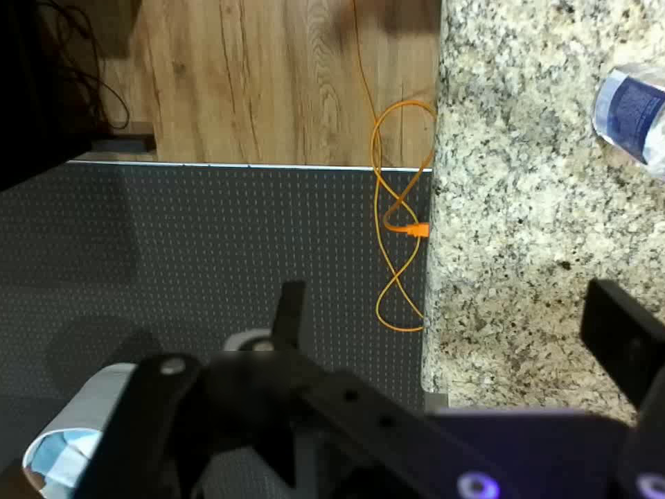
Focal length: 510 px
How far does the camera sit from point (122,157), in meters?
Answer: The depth is 1.48 meters.
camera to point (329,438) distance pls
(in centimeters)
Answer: Depth: 9 centimeters.
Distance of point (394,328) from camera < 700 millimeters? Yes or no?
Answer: No
